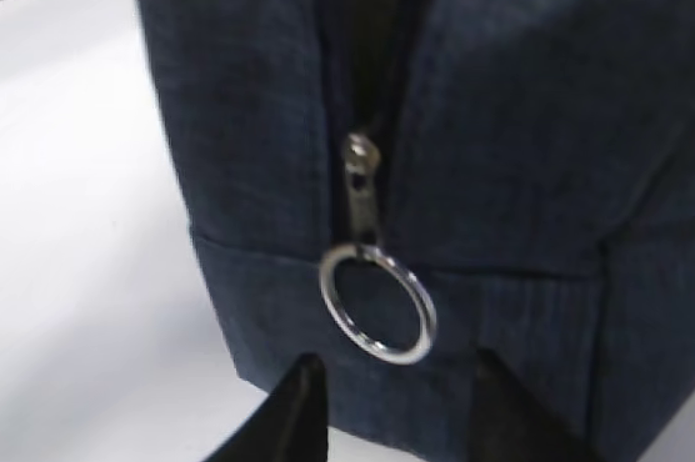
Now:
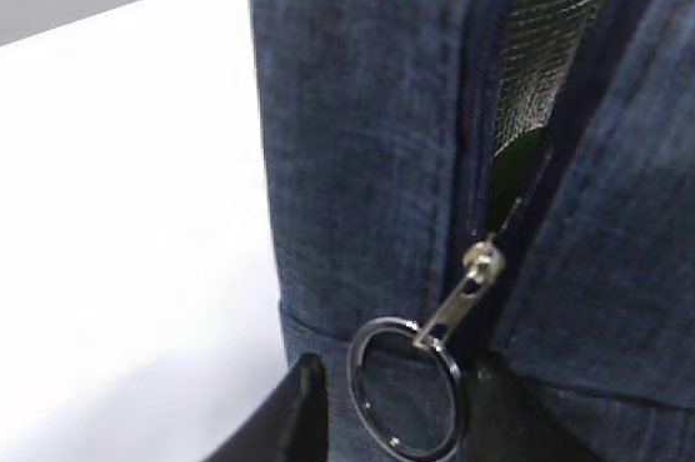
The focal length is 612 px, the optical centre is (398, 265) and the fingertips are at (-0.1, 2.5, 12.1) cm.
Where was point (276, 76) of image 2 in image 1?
out of view
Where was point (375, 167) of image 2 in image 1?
[255, 76]
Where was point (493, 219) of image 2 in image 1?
[360, 110]
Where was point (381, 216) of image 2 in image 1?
[267, 123]
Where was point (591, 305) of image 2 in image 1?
[456, 184]
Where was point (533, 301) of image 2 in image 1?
[408, 188]
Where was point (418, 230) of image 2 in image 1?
[300, 133]
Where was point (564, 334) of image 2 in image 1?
[439, 216]
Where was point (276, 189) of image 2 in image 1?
[167, 107]
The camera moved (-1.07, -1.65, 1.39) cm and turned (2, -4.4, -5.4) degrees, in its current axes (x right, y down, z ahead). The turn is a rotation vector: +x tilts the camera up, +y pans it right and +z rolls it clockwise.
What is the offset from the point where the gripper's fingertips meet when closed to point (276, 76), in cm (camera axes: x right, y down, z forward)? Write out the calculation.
In image 1: out of view, so can't triangulate
Estimated depth ≈ 10.2 cm
Right of the camera = (x − centre x) × depth ÷ focal length = (276 − 398) × 10.2 ÷ 612 = -2.0 cm
Down from the camera = (y − centre y) × depth ÷ focal length = (76 − 265) × 10.2 ÷ 612 = -3.1 cm
From the fingertips = (right, down, depth) − fingertips = (-2.0, -3.1, 10.2) − (-0.1, 2.5, 12.1) = (-1.9, -5.6, -1.9) cm
Would the fingertips close on that exact spot? no
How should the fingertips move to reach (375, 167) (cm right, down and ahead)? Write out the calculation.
In image 1: (255, 76)
Lens distortion: small
Corrected for the turn = (255, 76) rotated by (-2, 4.4, 5.4) degrees = (322, 91)
Shift in y = 91 − 167 = -76 px
Pixels from centre = 91 − 265 = -174 px
Depth = (focal length × move down − pixels from centre × move ahead) ÷ shift = (612 × (-1.65) − (-174) × 1.39) ÷ (-76) = (-1009.8 − (-241.86)) ÷ (-76) = -767.94 ÷ (-76) = 10.1 cm
Right of the camera = (x − centre x) × depth ÷ focal length = (375 − 398) × 10.1 ÷ 612 = -0.4 cm
Down from the camera = (y − centre y) × depth ÷ focal length = (167 − 265) × 10.1 ÷ 612 = -1.6 cm
From the fingertips = (right, down, depth) − fingertips = (-0.4, -1.6, 10.1) − (-0.1, 2.5, 12.1) = (-0.3, -4.1, -2.0) cm
Would the fingertips close on that exact spot? no
